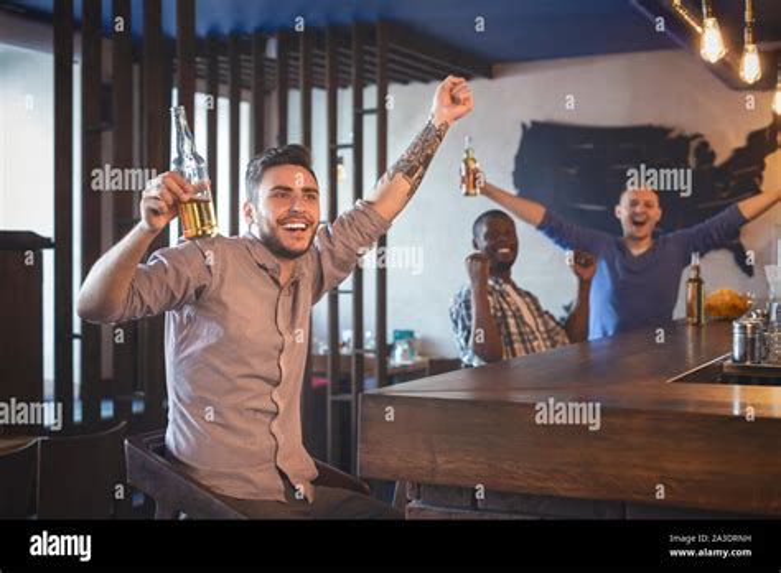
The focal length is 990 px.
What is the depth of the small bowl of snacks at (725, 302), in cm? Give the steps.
Opposite edges: (705, 303), (752, 303)
True span ≈ 21.4 cm
Apparent span = 752 - 705 = 47 px
Distance = focal length · true span / apparent span = 990 · 21.4 / 47 = 450.8 cm
